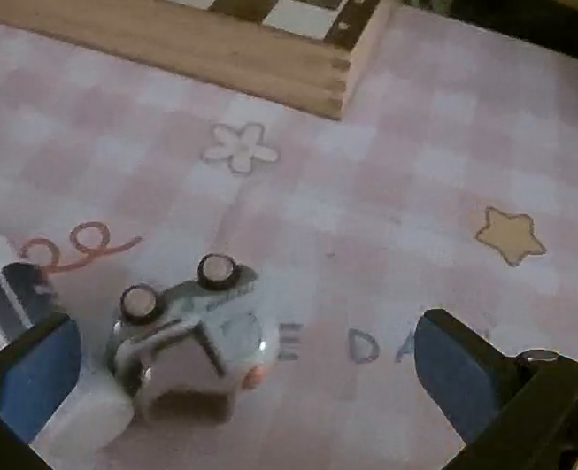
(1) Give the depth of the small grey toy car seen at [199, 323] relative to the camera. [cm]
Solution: I'd estimate 22.1 centimetres.
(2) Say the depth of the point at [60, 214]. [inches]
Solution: 11.5 inches.
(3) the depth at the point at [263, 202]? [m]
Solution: Somewhere near 0.310 metres.
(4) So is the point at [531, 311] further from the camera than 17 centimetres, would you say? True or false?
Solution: true
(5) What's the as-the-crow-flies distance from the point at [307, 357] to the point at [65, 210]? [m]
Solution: About 0.130 metres apart.
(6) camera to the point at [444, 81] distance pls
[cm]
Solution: Roughly 38.4 centimetres.
